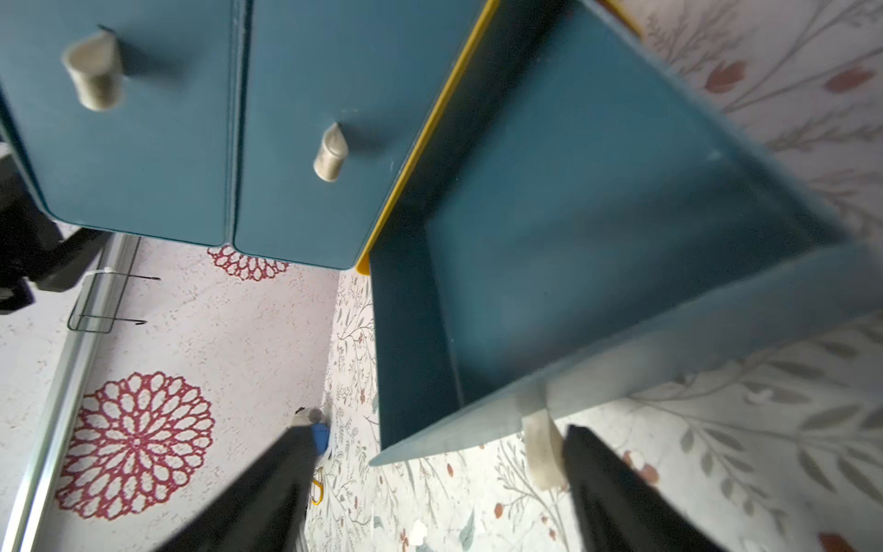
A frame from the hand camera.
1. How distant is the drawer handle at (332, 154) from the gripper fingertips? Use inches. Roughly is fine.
about 4 inches
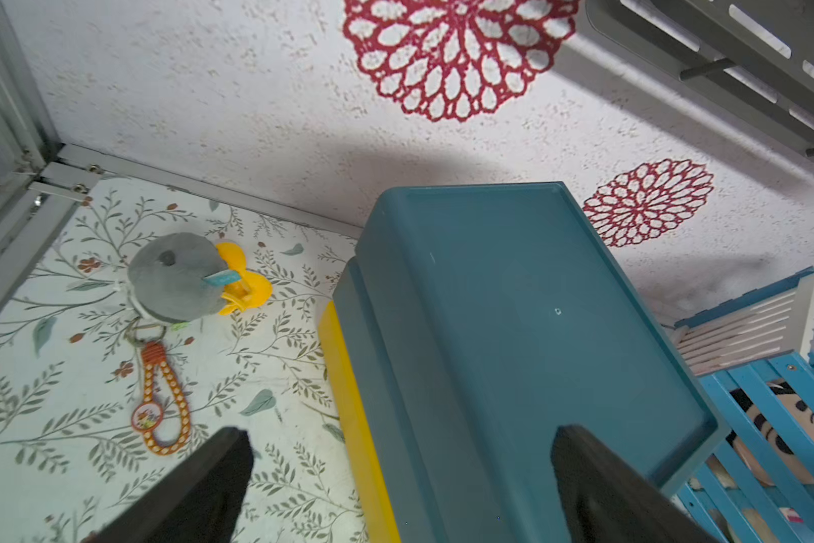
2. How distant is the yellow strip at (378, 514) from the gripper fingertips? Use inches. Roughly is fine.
about 9 inches
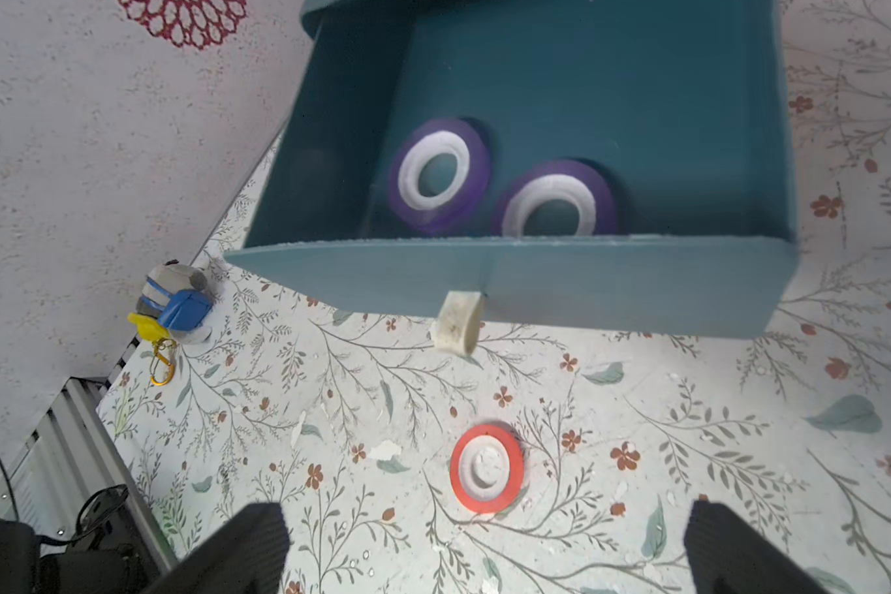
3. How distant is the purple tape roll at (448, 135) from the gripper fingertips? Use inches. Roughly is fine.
about 6 inches
